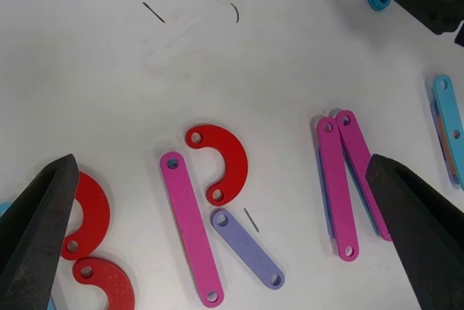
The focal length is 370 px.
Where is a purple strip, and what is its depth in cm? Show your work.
Pixel: (248, 249)
Edges: (213, 211), (281, 286)
Apparent size = √((281 − 213)² + (286 − 211)²) = 101 px
True size ≈ 9.1 cm
Distance = focal length × true size / apparent size = 370 × 9.1 / 101 = 33.3 cm
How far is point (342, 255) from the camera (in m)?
0.334
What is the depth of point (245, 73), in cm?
32.4
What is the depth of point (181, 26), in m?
0.311
